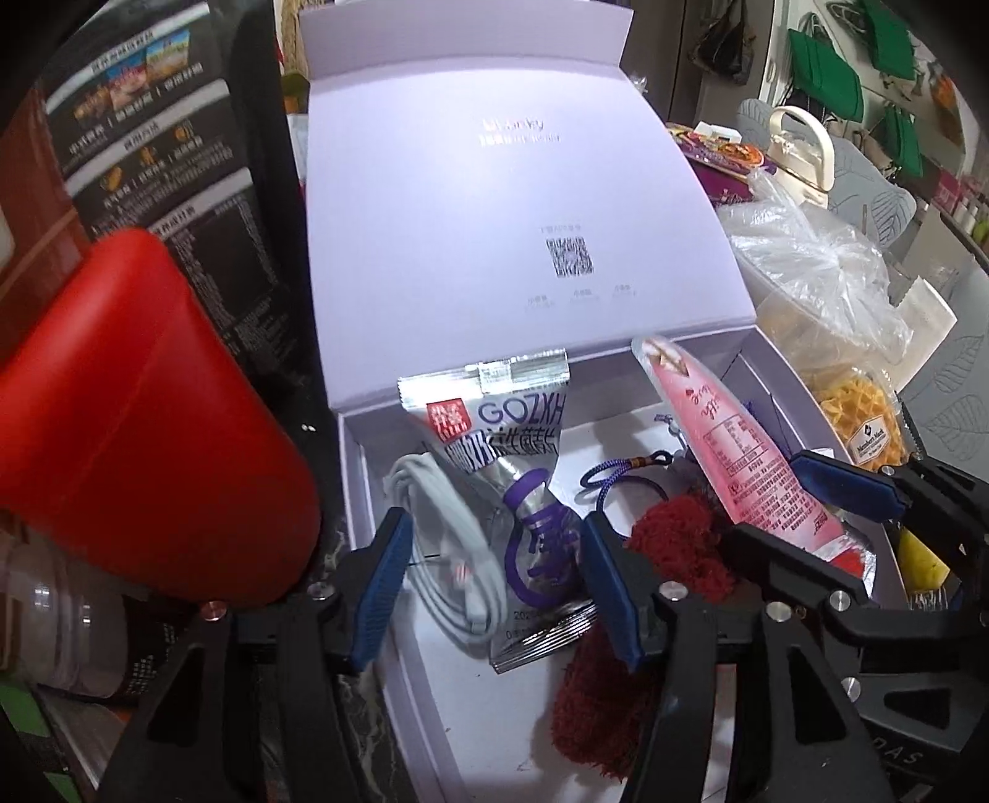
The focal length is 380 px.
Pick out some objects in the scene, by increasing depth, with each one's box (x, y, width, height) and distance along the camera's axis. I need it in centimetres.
dark red fuzzy object: [551, 495, 185, 283], 8.2 cm
pink tube packet: [632, 336, 242, 250], 11.1 cm
silver snack packet: [398, 350, 184, 321], 13.2 cm
white coiled cable: [385, 454, 124, 190], 14.1 cm
purple cord: [580, 450, 93, 62], 17.8 cm

